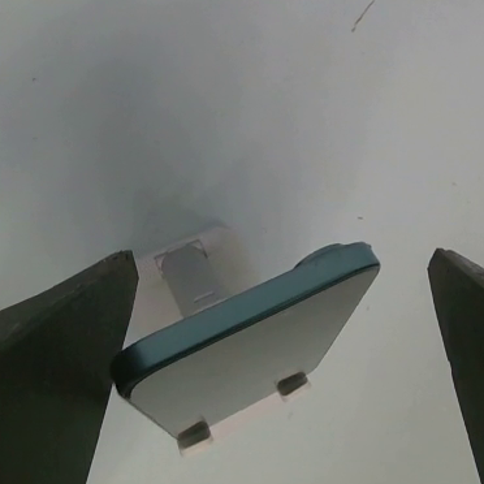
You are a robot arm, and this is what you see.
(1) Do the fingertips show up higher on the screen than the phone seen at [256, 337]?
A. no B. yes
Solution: B
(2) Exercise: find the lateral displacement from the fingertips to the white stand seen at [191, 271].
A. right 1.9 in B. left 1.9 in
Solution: B
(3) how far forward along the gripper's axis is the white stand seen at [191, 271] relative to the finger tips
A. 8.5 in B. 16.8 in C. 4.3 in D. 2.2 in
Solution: D
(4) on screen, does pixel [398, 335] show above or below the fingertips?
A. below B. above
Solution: A
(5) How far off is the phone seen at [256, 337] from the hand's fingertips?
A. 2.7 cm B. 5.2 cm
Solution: A
